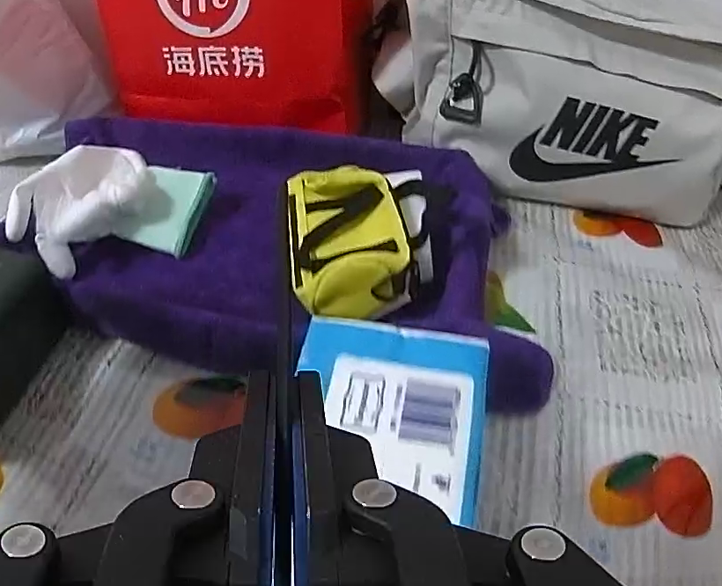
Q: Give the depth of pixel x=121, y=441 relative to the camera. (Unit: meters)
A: Estimated at 0.273 meters.
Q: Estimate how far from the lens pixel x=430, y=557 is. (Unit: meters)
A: It's about 0.069 meters away.
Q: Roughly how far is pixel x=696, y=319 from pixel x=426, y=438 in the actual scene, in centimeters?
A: Estimated: 26.0 centimeters.
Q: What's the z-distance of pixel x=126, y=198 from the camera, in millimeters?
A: 345 millimeters, roughly.
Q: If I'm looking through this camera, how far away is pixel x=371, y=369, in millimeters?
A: It's about 243 millimeters away.
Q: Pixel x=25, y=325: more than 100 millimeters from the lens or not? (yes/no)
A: Yes.
